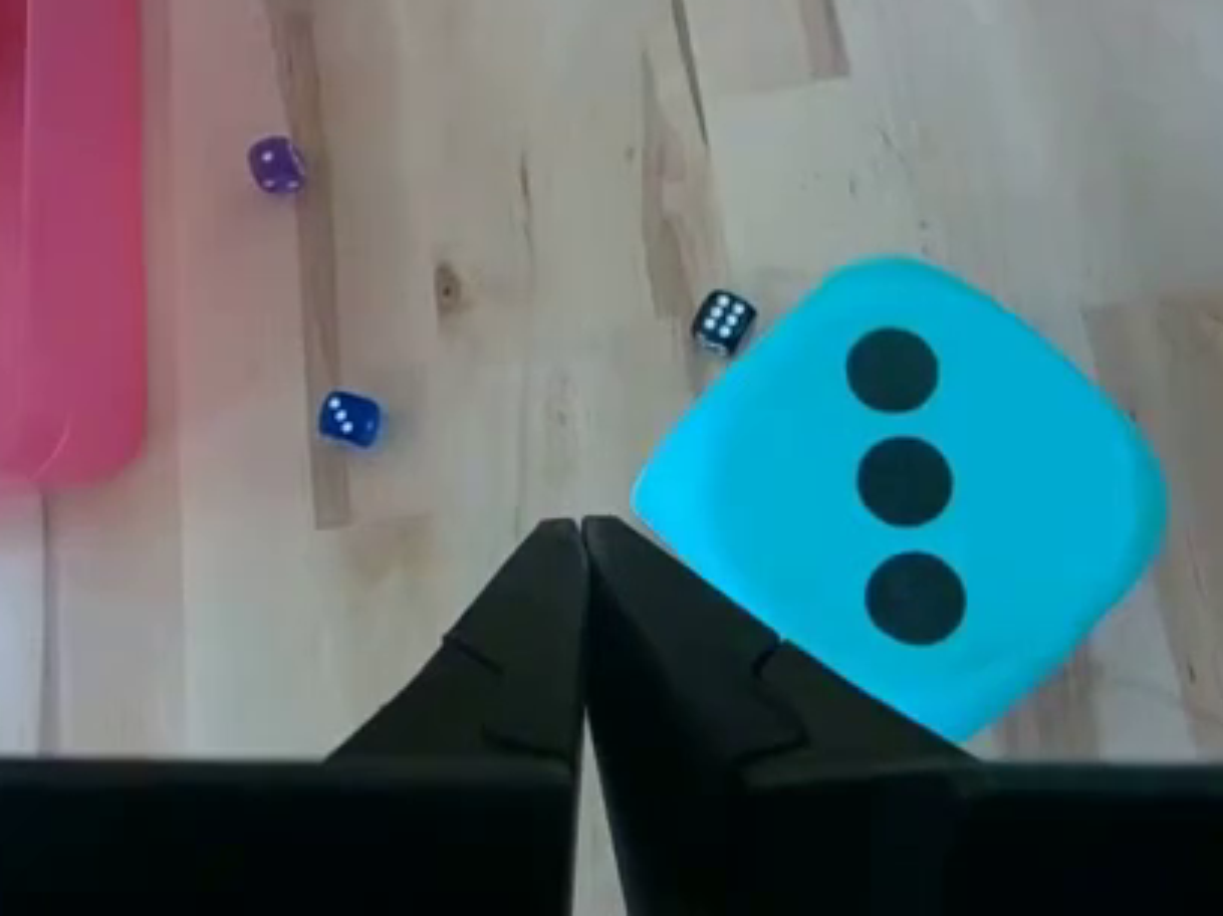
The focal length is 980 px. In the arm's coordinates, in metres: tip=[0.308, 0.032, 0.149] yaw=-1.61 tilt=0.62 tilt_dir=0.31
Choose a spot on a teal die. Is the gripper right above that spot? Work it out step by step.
Teal die: pixel (905, 486)
Where the gripper would land: (676, 590)
Error right in the picture ≈ 0.047 m
Error up in the picture ≈ 0.017 m
Picture right, in the arm's axes = (cos(yaw), sin(yaw)) = (cos(-1.61), sin(-1.61)) = (-0.039, -0.999)
Picture up, in the arm's axes = (-sin(yaw), cos(yaw)) = (0.999, -0.039)
Move = error right · picture right + error up · picture up = 0.047 · (-0.039, -0.999) + 0.017 · (0.999, -0.039) = (0.015, -0.048) m
Goal = tip + move = (0.308, 0.032) + (0.015, -0.048) = (0.323, -0.016) m
Length of the move = √(0.015² + (-0.048)²) = 0.050 m
Lined up (within 0.02 m)? 0.050 ≥ 0.02, so no
